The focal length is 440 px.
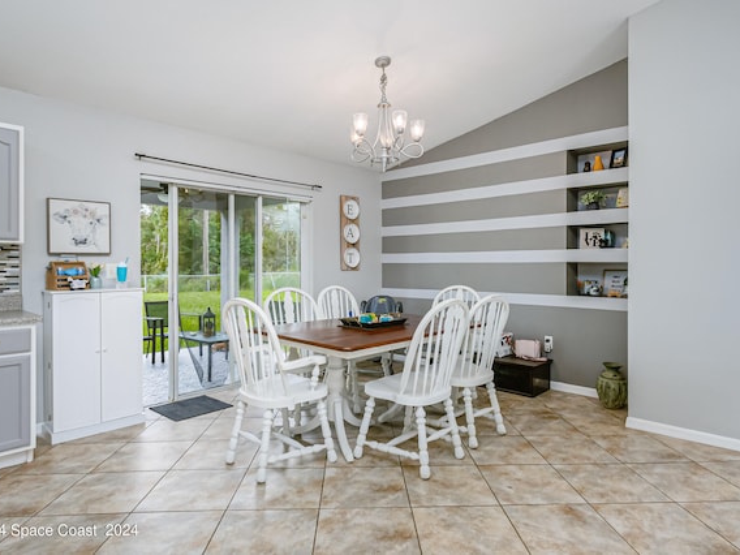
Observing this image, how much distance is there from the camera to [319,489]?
2.35 metres

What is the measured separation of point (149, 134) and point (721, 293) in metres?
4.45

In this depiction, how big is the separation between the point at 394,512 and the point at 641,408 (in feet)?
7.18

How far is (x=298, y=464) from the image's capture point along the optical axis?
2655 millimetres

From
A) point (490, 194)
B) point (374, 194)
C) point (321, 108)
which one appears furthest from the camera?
point (374, 194)

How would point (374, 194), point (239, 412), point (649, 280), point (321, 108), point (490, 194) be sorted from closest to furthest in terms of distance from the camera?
point (239, 412)
point (649, 280)
point (321, 108)
point (490, 194)
point (374, 194)

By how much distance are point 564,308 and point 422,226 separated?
1903 millimetres

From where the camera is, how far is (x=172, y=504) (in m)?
2.22

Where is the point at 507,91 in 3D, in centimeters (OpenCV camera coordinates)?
(130, -175, 414)

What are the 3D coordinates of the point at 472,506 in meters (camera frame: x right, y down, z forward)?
(0.51, 1.13, 2.18)

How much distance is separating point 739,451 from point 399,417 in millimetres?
2251

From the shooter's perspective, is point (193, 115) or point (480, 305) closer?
point (480, 305)

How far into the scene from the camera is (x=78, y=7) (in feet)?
8.12

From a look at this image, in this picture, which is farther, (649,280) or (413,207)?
(413,207)

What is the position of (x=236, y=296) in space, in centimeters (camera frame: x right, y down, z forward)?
(-132, 19, 438)

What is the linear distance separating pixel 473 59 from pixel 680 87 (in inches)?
58.5

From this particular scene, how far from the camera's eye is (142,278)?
149 inches

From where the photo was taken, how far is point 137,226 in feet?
12.0

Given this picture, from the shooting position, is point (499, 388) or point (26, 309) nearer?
point (26, 309)

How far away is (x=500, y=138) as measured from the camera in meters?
4.62

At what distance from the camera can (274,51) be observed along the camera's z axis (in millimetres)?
3108

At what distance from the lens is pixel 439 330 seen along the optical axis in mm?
2467

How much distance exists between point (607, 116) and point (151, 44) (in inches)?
145
